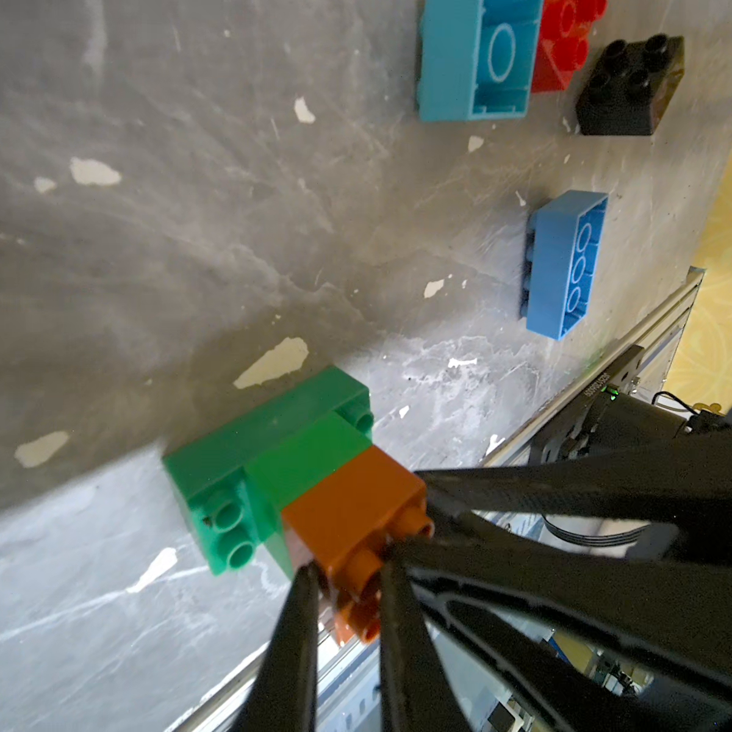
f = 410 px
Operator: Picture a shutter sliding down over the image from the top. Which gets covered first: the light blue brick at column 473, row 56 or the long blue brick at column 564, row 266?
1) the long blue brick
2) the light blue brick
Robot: 2) the light blue brick
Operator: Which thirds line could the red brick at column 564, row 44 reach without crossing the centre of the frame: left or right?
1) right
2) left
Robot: 1) right
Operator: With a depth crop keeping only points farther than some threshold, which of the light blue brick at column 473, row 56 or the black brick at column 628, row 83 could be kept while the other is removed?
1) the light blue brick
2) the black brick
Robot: 2) the black brick
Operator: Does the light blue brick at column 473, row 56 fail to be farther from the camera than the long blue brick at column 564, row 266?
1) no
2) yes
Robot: 2) yes
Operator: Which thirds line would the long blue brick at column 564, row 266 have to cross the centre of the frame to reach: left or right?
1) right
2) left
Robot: 2) left
